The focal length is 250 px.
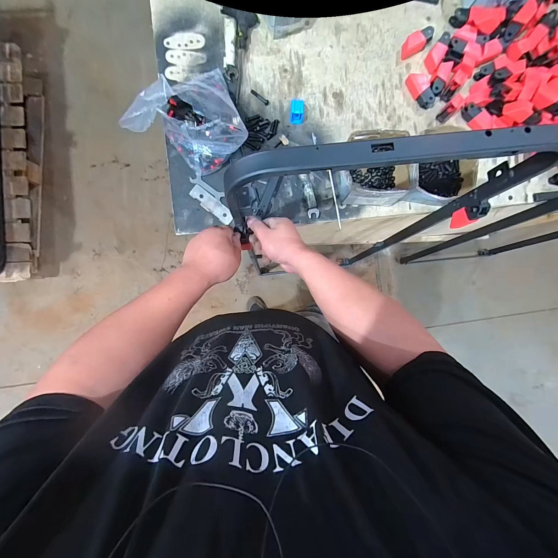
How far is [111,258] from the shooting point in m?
1.387

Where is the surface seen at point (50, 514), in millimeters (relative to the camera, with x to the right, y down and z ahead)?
(-141, 145, 157)

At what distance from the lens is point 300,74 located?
64.6 cm

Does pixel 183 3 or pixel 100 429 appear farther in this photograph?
pixel 183 3

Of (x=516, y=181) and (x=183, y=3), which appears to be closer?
(x=516, y=181)

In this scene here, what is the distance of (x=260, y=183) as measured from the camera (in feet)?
2.077

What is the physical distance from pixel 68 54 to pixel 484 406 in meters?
2.266

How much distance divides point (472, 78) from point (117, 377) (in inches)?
41.48

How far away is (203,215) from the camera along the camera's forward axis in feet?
2.048

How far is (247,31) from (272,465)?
0.871 meters

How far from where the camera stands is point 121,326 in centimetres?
31.5

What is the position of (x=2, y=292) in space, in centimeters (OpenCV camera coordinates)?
(-144.1, 7.1, 132.7)

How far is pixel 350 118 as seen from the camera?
653mm

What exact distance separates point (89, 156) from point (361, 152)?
5.434ft

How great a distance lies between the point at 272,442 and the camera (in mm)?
212

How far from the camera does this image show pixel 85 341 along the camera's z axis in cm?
30.1

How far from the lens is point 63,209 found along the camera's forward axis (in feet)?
4.491

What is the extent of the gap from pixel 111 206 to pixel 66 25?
42.18 inches

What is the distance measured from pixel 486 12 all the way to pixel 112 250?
5.573 ft

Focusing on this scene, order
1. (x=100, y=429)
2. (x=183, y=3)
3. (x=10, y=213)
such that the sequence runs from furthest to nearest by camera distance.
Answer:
(x=10, y=213), (x=183, y=3), (x=100, y=429)

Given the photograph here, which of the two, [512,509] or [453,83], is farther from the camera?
[453,83]

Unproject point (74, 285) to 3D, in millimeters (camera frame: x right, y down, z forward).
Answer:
(-1098, 37, 1372)

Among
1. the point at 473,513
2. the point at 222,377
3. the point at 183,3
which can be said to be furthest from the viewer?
the point at 183,3
